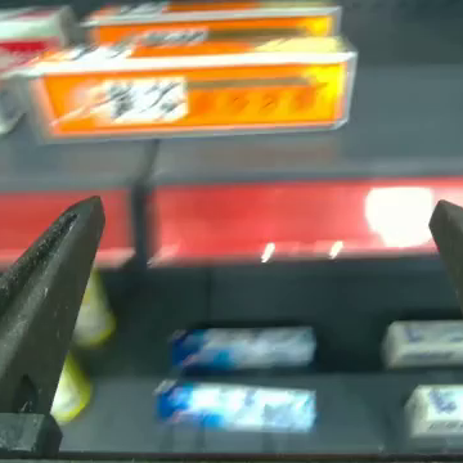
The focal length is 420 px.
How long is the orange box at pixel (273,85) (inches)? Roughly 7.5 inches
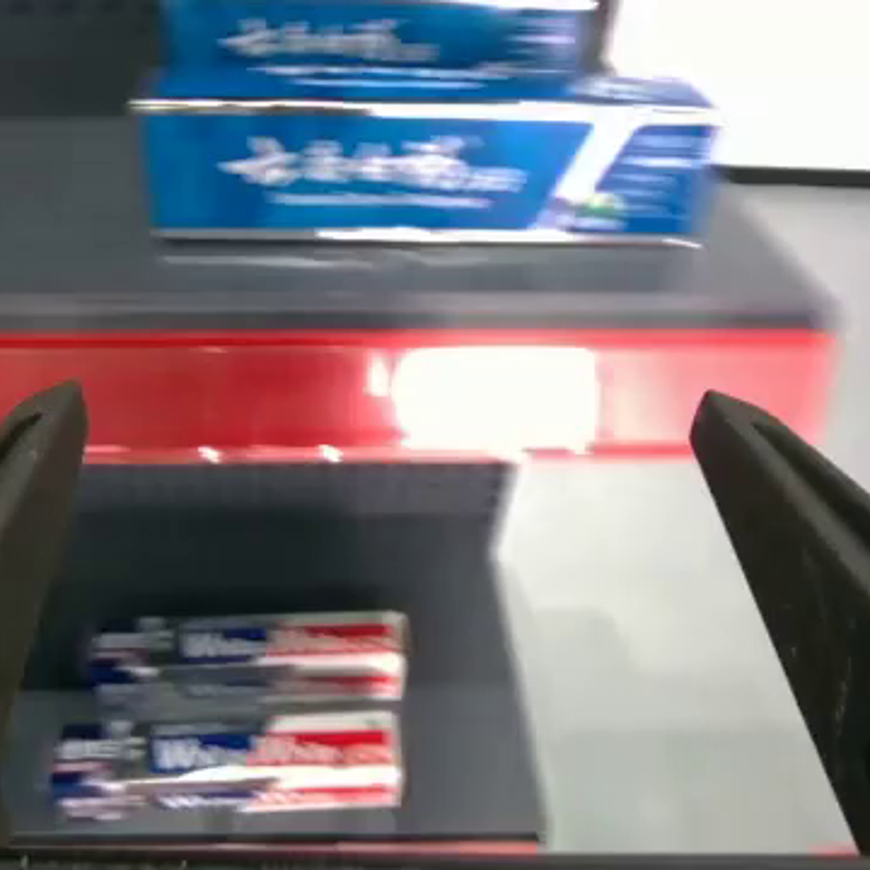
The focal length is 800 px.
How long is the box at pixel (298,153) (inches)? Roughly 6.8 inches
